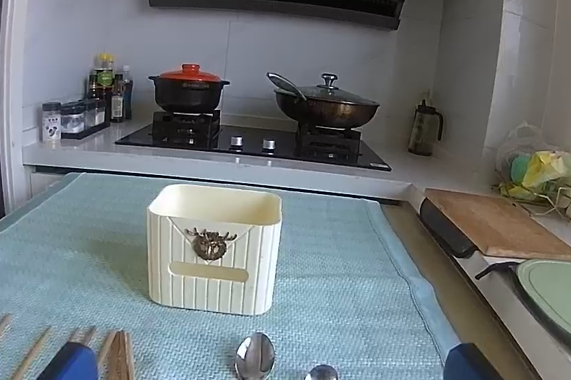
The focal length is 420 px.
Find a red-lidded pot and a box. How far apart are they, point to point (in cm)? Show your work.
Red-lidded pot: at (186, 91), depth ≈ 117.0 cm
Box: at (213, 242), depth ≈ 48.0 cm
Difference across the image ≈ 43.9 cm
Depth difference = 117.0 - 48.0 = 69.0 cm
Straight-line distance = √(difference across the image² + depth difference²) = √(43.9² + 69.0²) = 81.8 cm
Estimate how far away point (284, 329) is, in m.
0.497
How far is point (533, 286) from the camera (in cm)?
48.7
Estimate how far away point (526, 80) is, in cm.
96.6
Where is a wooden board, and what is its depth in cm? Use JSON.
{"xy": [501, 229], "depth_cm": 68.2}
